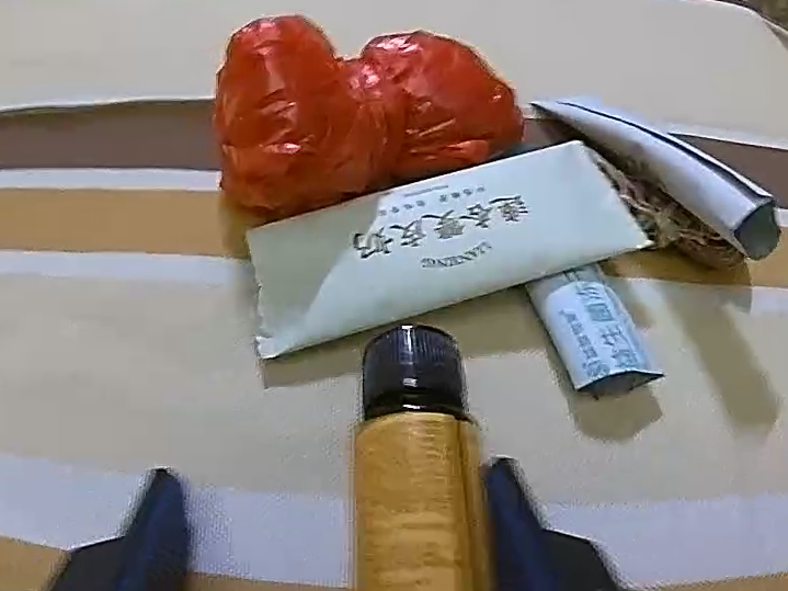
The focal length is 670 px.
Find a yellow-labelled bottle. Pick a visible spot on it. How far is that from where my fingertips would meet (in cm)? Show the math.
Where the fingertips would meet: at (328, 492), depth: about 13.1 cm
Yellow-labelled bottle: at (415, 524), depth: about 10.2 cm
Forward = object depth - fingertip depth = 10.2 - 13.1 = -2.9 cm
Right of the fingertips: about 1.4 cm
Down from the fingertips: about -0.2 cm
Straight-line distance = sqrt(forward^2 + right^2 + down^2) = sqrt((-2.9)^2 + 1.4^2 + (-0.2)^2) = 3.2 cm
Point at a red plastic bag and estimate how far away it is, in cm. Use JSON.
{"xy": [355, 113], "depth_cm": 14.2}
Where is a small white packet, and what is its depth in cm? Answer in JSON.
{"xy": [596, 332], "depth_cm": 13.3}
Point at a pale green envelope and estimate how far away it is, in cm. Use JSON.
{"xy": [443, 250], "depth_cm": 14.1}
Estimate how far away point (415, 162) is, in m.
0.157
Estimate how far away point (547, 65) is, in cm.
21.1
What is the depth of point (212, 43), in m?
0.222
